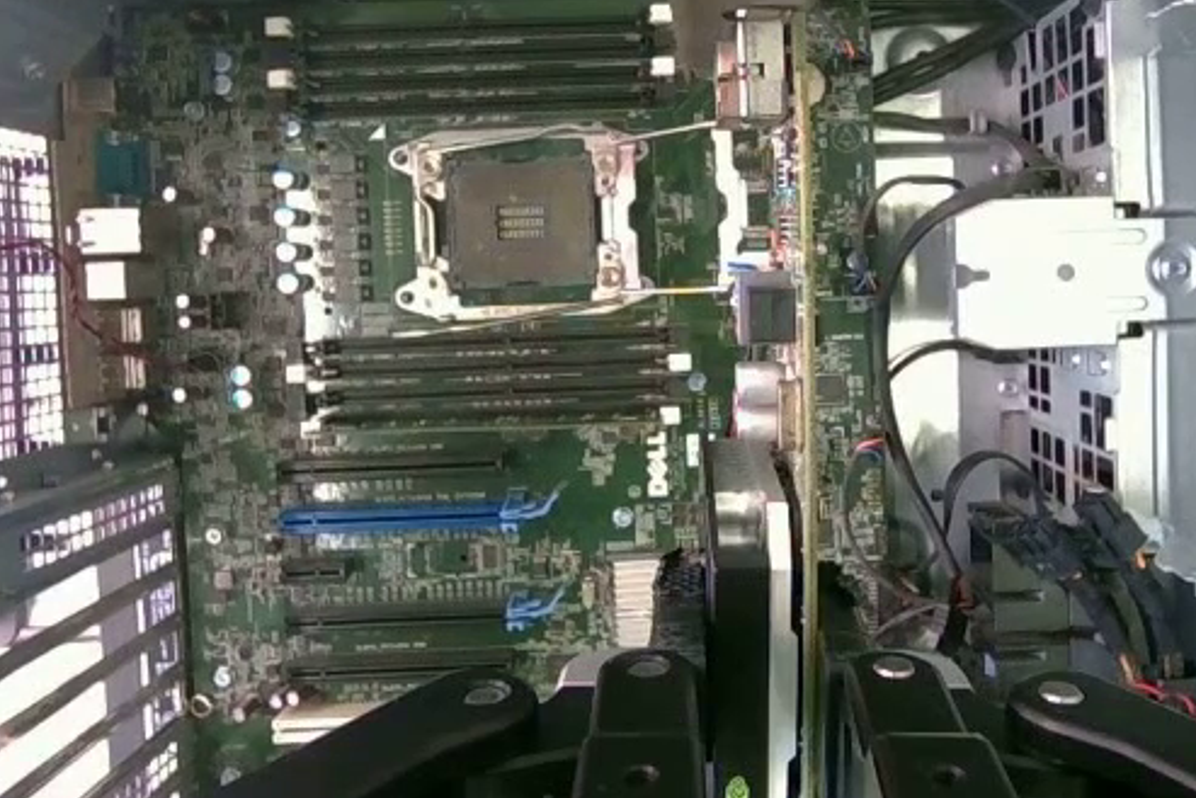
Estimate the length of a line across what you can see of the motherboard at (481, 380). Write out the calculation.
True size ≈ 29.1 cm
Edges: (144, 395), (866, 364)
Size in pixels = √((866 − 144)² + (395 − 364)²) = 723 px
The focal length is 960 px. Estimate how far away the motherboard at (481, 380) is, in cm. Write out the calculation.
Depth = focal length × true size ÷ size in pixels = 960 × 29.1 ÷ 723 = 38.6 cm
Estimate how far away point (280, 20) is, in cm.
36.2
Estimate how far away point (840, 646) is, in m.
0.126
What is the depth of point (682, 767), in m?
0.084
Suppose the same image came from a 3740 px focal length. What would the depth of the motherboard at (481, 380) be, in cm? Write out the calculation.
Depth = focal length × true size ÷ size in pixels = 3740 × 29.1 ÷ 723 = 150.5 cm
